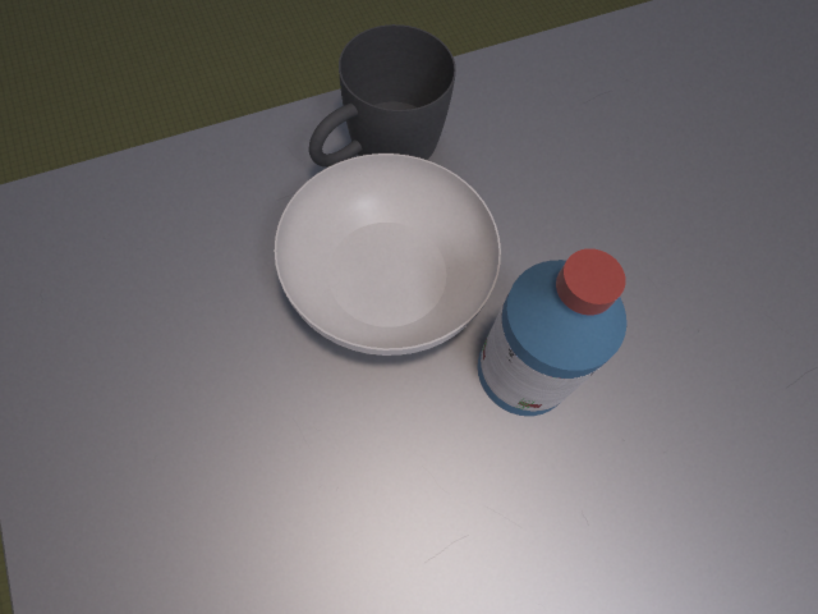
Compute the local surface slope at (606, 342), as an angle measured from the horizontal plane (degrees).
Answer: Approximately 55 deg
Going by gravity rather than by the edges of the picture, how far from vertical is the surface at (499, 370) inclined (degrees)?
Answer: Approximately 0 deg
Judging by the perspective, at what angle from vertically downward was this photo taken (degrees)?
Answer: Approximately 25 deg
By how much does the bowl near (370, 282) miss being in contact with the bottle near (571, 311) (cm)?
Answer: Approximately 1.2 centimetres
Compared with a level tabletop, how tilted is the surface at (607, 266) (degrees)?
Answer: Approximately 0 deg
